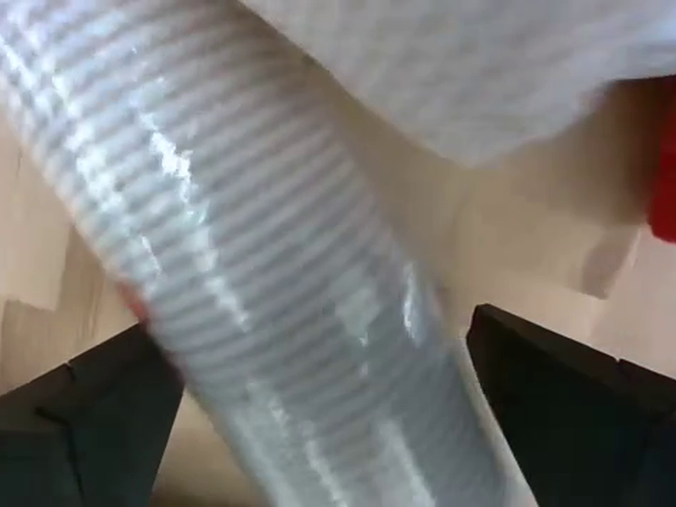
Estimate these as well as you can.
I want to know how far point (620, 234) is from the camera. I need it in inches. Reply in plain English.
Relative to the camera, point (620, 234) sits at a depth of 4.6 inches.

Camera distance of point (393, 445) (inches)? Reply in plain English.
Point (393, 445) is at a depth of 3.7 inches.

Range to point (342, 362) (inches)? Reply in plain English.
Relative to the camera, point (342, 362) sits at a depth of 3.4 inches.

